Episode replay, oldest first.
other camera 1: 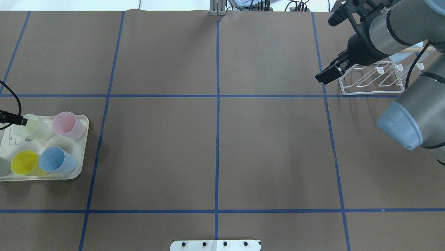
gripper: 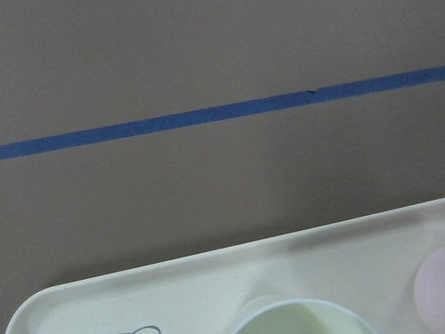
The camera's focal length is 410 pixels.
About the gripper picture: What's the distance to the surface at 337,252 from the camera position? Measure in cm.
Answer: roughly 26.1 centimeters
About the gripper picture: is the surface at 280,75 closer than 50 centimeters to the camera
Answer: yes
